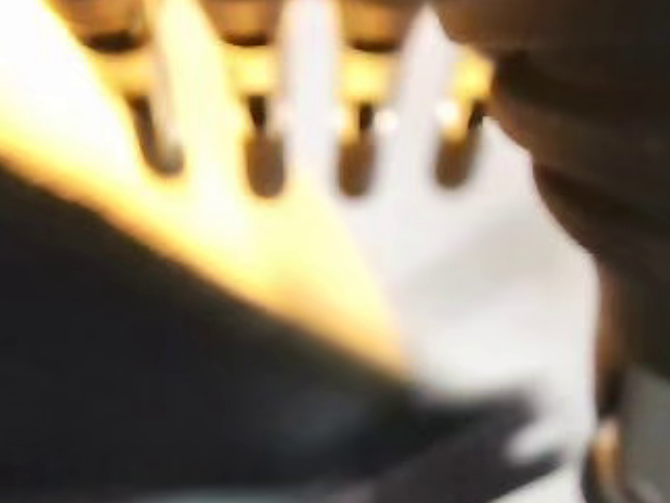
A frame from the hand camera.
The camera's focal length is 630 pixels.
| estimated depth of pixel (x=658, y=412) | 17.4cm |
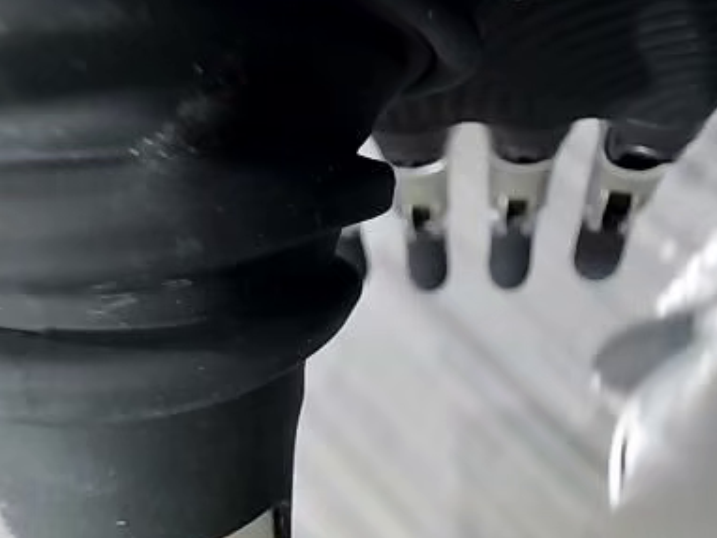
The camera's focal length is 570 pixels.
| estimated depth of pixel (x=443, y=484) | 59.4cm |
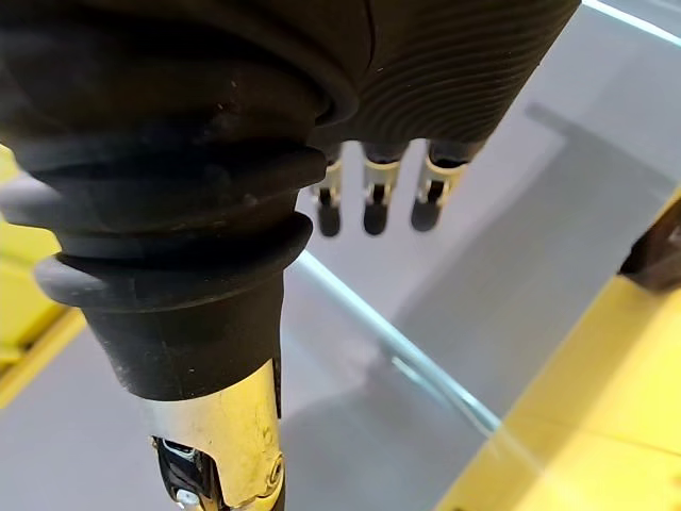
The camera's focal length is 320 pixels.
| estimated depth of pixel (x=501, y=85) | 7.3cm |
